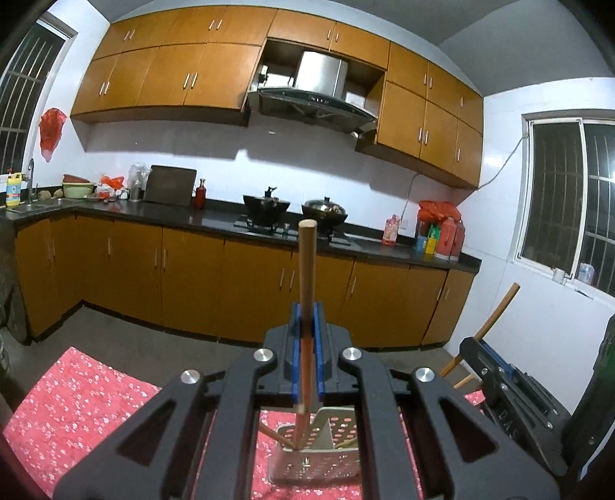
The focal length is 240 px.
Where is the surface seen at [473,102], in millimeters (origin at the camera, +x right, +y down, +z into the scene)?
(1557, -1381, 1456)

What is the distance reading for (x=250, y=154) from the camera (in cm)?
166.4

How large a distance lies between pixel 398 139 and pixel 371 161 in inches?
15.51

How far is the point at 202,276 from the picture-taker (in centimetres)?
126.0

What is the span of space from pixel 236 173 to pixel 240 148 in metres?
0.203

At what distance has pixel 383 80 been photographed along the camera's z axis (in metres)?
1.348

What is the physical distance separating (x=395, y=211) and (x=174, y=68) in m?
2.117

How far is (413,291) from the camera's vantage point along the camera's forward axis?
152.5 cm

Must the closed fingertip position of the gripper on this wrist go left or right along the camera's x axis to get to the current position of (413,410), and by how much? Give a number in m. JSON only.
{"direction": "right", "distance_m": 0.035}

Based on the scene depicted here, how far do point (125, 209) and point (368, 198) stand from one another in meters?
1.840

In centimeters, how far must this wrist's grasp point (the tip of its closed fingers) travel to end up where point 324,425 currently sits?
22.5

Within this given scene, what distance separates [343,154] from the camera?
1.781 m

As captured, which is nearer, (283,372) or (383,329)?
(283,372)

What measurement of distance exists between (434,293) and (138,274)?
2.032 metres

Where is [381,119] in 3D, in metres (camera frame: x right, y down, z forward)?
(0.519, -0.914, 1.401)

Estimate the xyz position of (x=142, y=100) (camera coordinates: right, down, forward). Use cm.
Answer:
(-113.6, -104.1, 108.3)

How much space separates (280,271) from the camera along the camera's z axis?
1329 millimetres

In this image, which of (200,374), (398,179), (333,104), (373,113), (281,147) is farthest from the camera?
(398,179)

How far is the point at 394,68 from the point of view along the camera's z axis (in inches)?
51.27

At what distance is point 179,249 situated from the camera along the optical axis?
3.930 feet

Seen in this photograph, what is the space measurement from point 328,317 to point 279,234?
0.603 metres

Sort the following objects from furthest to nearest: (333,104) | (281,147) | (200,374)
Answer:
(281,147)
(333,104)
(200,374)

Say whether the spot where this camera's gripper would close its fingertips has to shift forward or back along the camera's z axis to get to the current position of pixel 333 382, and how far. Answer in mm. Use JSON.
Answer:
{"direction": "back", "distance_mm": 62}

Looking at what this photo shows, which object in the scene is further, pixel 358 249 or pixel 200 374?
pixel 358 249

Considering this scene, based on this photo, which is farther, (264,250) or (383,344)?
(383,344)

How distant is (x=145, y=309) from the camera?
4.099 ft

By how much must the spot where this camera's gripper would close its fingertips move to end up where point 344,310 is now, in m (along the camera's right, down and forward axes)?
(0.245, 0.345, 1.337)
